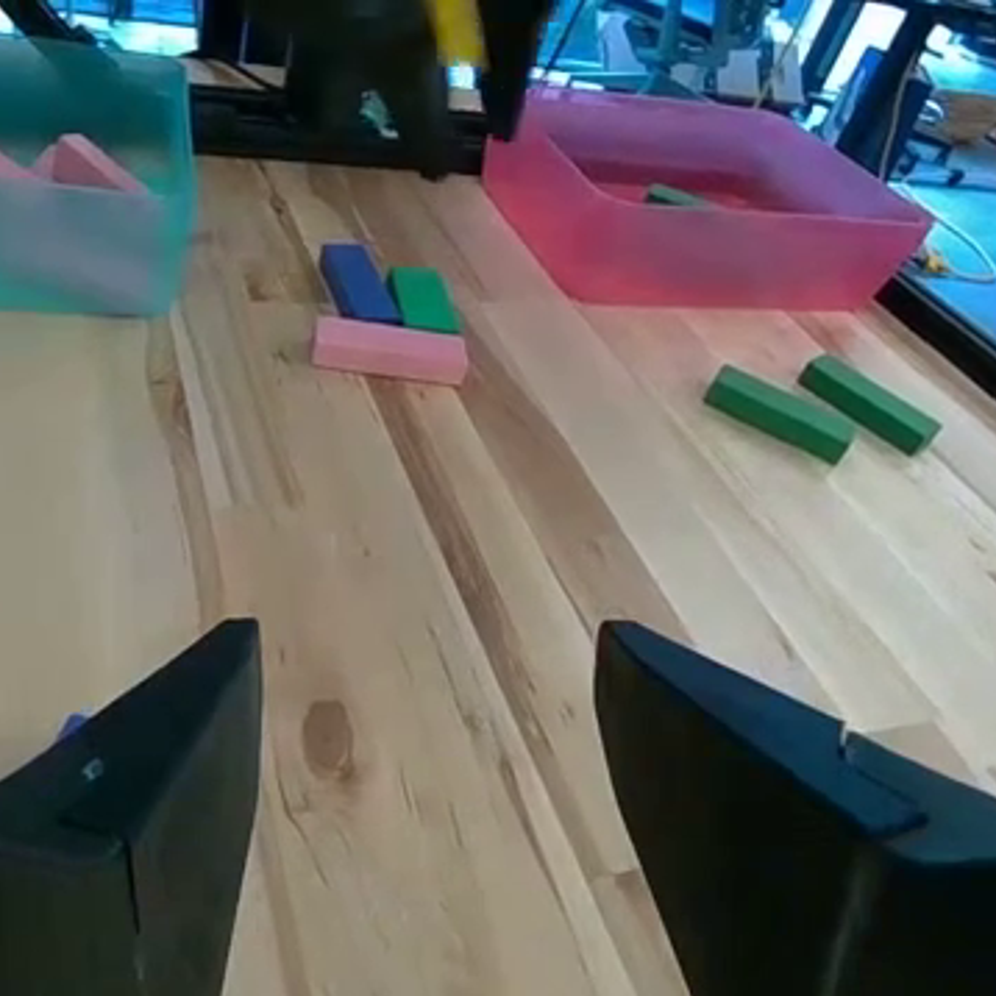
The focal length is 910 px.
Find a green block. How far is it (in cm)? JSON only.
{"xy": [783, 415], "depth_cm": 46.5}
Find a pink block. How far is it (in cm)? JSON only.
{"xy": [357, 346], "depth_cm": 43.4}
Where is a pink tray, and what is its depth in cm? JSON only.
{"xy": [802, 237], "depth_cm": 54.6}
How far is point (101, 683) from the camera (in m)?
0.285
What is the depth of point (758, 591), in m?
0.380
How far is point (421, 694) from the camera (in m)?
0.306
